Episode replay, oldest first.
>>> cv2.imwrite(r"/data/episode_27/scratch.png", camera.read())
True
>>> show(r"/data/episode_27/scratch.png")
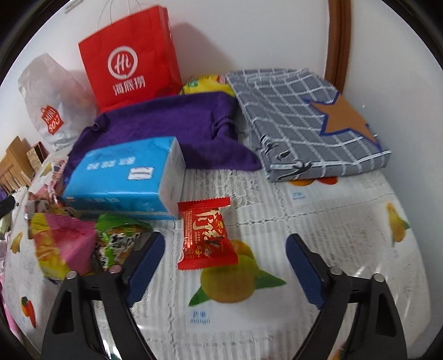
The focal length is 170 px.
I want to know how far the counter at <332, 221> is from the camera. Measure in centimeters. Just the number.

16.8

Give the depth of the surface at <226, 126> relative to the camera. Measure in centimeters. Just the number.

23.2

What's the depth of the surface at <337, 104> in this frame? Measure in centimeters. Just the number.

27.9

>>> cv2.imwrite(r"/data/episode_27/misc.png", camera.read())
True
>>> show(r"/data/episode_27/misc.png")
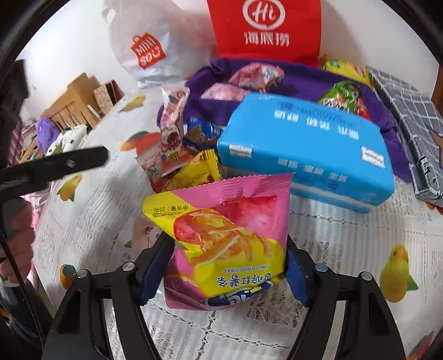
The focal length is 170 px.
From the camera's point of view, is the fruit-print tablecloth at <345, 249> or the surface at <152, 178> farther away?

surface at <152, 178>

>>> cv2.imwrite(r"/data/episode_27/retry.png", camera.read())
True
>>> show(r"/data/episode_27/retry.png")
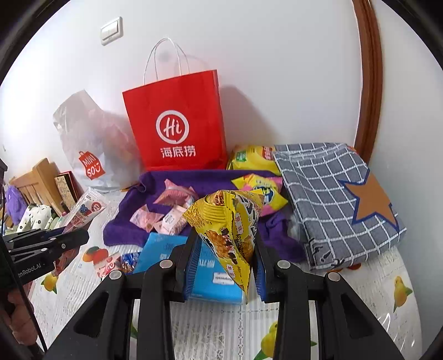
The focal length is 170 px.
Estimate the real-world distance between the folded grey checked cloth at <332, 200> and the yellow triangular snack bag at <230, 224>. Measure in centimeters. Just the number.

32.7

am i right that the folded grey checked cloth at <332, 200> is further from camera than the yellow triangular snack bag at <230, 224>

yes

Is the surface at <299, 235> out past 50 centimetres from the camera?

no

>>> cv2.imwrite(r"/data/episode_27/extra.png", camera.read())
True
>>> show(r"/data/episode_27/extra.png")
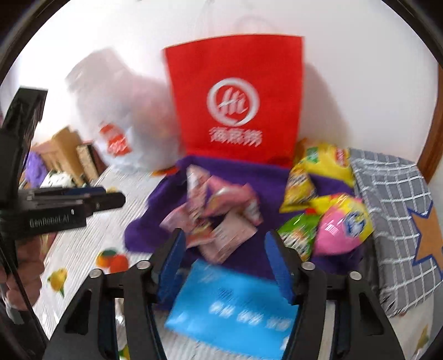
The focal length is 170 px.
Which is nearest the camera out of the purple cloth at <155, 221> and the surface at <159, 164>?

purple cloth at <155, 221>

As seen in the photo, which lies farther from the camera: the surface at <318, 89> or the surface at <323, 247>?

surface at <318, 89>

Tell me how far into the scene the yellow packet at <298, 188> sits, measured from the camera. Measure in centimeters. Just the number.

24.9

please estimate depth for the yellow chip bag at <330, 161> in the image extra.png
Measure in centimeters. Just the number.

30.1

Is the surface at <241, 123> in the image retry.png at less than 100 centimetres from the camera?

yes

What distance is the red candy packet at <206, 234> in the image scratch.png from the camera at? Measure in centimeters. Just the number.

14.8

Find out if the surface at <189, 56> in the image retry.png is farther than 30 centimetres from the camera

yes

